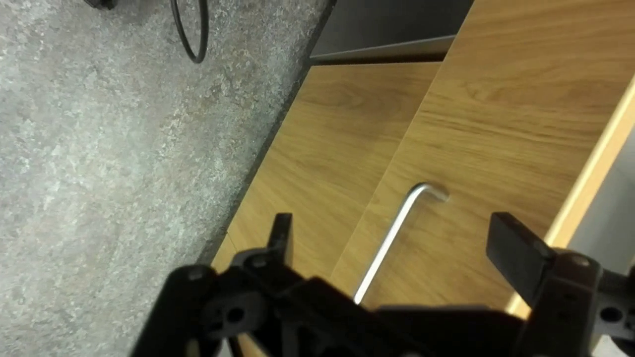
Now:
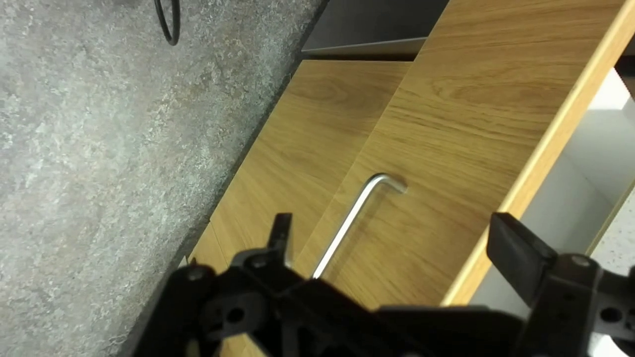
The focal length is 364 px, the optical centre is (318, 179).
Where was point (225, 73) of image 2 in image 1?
[235, 84]
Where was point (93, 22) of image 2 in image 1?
[102, 42]
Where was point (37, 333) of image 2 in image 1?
[61, 354]
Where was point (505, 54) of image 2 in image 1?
[546, 53]
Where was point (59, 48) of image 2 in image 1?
[71, 71]
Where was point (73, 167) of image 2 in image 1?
[90, 187]
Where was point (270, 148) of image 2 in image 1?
[285, 156]
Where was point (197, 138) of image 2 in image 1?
[210, 151]
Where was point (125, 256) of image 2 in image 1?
[144, 272]
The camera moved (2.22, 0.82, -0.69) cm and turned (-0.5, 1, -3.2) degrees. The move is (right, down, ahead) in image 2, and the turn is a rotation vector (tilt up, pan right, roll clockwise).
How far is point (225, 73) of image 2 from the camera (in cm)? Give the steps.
Same point in image 1: (235, 84)
Lens distortion: small
With the camera's turn undone = (235, 84) rotated by (0.5, -1, 3.2) degrees = (234, 76)
Shift in x = 234 − 225 = 9 px, too small to triangulate
Depth by eye ≈ 92.3 cm
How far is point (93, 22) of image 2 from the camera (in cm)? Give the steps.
Same point in image 1: (102, 42)
Lens distortion: small
With the camera's turn undone = (102, 42) rotated by (0.5, -1, 3.2) degrees = (101, 25)
Shift in x = 101 − 93 = 8 px, too small to triangulate
Depth by eye ≈ 77.8 cm
